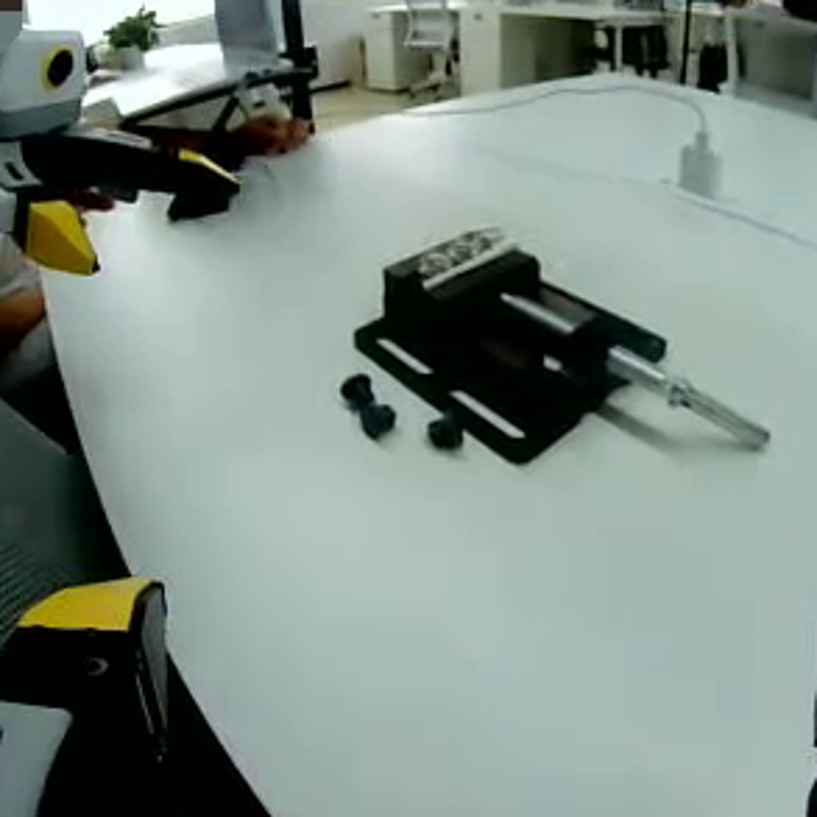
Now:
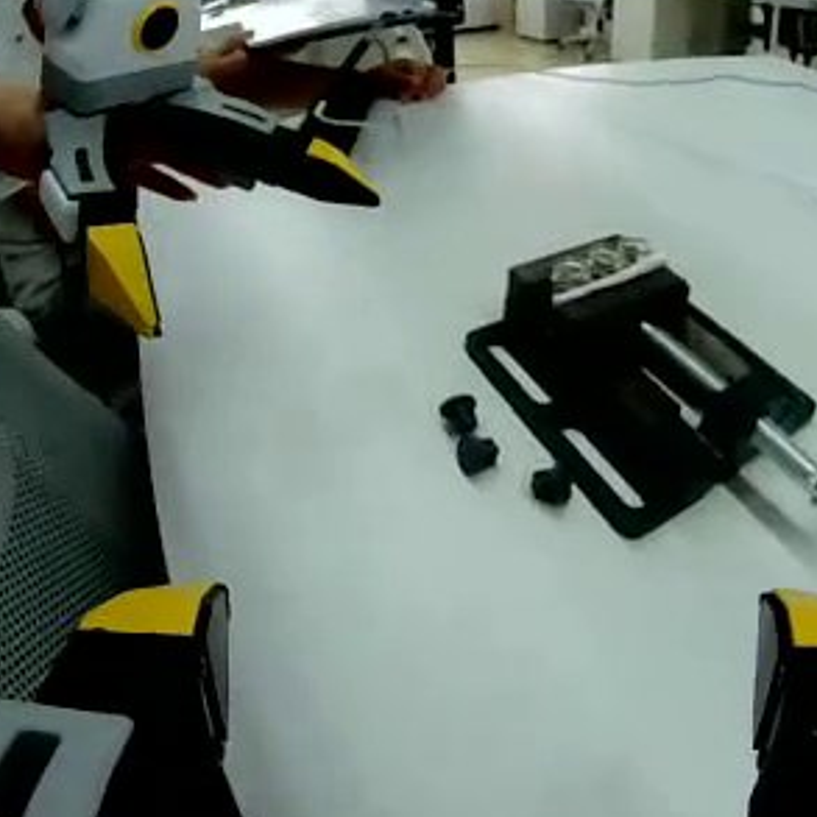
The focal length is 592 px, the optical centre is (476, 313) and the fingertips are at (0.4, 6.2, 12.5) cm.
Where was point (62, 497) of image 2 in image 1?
[22, 503]
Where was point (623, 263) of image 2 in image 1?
[479, 250]
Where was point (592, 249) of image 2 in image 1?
[452, 243]
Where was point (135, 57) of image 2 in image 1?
[42, 92]
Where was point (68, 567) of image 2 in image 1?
[36, 563]
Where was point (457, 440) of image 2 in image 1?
[358, 413]
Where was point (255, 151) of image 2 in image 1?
[146, 168]
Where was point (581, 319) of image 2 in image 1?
[448, 298]
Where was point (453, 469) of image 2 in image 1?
[358, 435]
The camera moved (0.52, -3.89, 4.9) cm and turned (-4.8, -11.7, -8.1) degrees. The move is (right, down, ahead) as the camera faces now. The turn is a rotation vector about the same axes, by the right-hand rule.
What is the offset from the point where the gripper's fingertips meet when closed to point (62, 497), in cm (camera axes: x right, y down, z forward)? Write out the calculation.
In image 1: (22, 503)
Lens distortion: too large to triangulate
Depth by eye ≈ 22.5 cm
Right of the camera ≈ -20.0 cm
Down from the camera ≈ 8.9 cm
Offset = (right, down, depth) - fingertips = (-20.0, 8.9, 22.5) - (0.4, 6.2, 12.5) = (-20.4, 2.7, 10.0) cm
Would the fingertips close on that exact spot? no
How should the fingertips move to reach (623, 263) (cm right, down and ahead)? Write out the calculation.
In image 1: (479, 250)
Lens distortion: small
Corrected for the turn = (479, 250) rotated by (4.8, 11.7, 8.1) degrees = (615, 207)
Shift in y = 207 - 263 = -56 px
Pixels from centre = 207 - 313 = -106 px
Depth = (focal length * move down - pixels from centre * move ahead) / shift = (592 * (-3.89) - (-106) * 4.9) / (-56) = (-2302.88 - (-519.4)) / (-56) = -1783.48 / (-56) = 31.8 cm
Right of the camera ≈ 8.1 cm
Down from the camera ≈ -2.8 cm
Offset = (right, down, depth) - fingertips = (8.1, -2.8, 31.8) - (0.4, 6.2, 12.5) = (7.7, -9.0, 19.3) cm
Would the fingertips close on that exact spot? no
